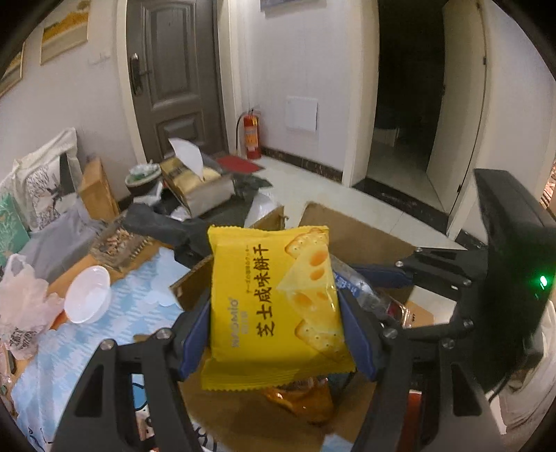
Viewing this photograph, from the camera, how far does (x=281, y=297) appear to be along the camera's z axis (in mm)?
104

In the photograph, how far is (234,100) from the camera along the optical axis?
167.7 cm

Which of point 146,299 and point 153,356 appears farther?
point 146,299

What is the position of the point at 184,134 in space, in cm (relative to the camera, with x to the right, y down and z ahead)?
(-87.9, -96.1, 171.5)

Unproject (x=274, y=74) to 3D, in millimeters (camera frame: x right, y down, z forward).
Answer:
(-26, -1329, 1387)

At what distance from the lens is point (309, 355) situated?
0.09 meters

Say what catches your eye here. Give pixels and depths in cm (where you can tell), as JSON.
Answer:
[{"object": "crumpled plastic bag", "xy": [24, 306]}, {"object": "yellow cheese cracker packet", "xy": [275, 306], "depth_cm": 10.1}, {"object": "dark door", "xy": [170, 70], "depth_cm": 124.9}, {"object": "white bowl", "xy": [87, 296]}, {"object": "orange snack wrapper", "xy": [299, 400], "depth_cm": 14.5}, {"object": "light blue cartoon tablecloth", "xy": [115, 313], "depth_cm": 30.2}]

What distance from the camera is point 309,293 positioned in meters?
0.11

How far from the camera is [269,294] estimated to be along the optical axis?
10.4cm

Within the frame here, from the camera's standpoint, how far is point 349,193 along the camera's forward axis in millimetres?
1460

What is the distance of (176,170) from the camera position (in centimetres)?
37.6

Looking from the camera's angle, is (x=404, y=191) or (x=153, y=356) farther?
(x=404, y=191)

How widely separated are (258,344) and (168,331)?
0.04m

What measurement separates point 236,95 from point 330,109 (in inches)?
37.08

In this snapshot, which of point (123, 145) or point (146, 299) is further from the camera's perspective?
point (123, 145)

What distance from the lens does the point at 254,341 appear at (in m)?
0.09

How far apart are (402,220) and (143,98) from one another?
219.2 cm

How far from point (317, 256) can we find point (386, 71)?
2821mm
